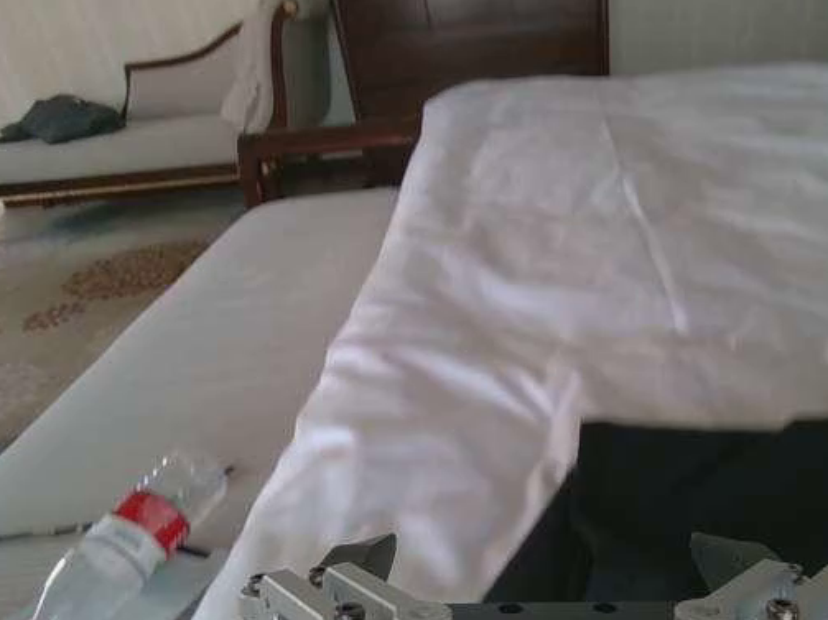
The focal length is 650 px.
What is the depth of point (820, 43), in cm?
317.8
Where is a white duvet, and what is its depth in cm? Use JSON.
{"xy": [761, 245], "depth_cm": 61.9}
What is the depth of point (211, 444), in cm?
73.3
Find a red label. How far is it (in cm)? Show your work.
Location: (150, 512)
Edges: (128, 496), (182, 540)
Span in pixels = sqrt((182 - 128)^2 + (540 - 496)^2) = 70 px
Real span: about 5.8 cm
Distance from the camera = focal length * real span / span in pixels = 650 * 5.8 / 70 = 53.9 cm
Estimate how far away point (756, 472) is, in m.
0.340
